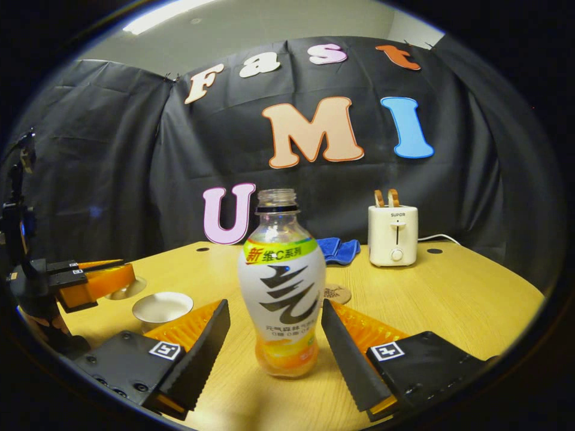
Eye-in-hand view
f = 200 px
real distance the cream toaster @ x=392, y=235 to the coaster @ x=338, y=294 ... 0.222 meters
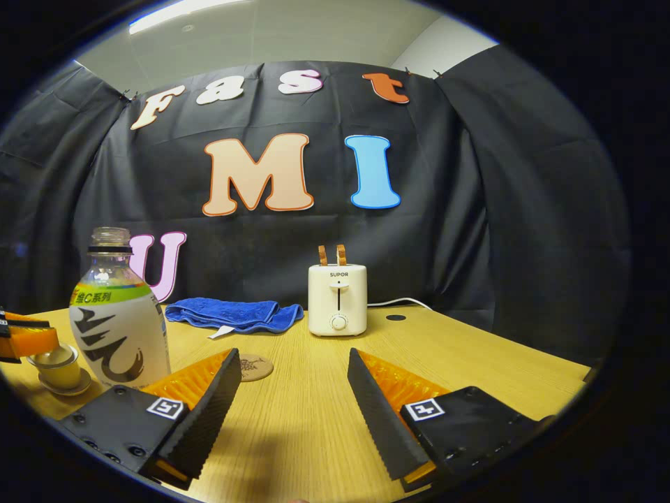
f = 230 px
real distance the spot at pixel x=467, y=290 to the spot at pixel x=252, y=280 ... 0.782 meters
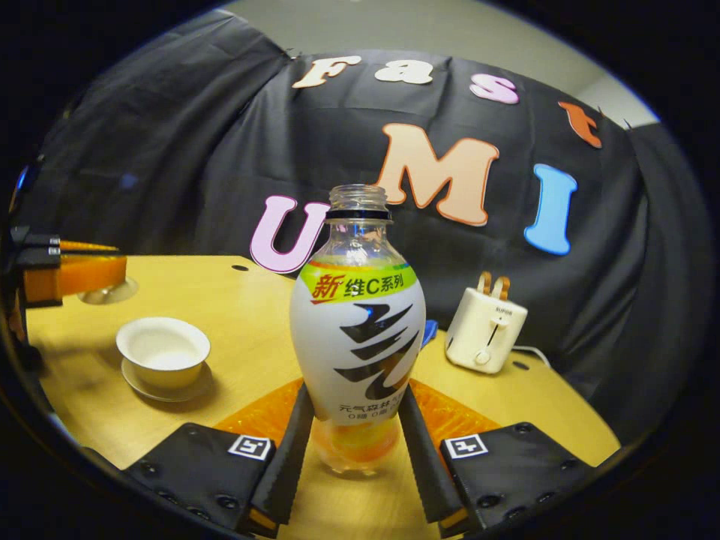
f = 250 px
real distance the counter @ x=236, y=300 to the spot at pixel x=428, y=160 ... 0.746 meters
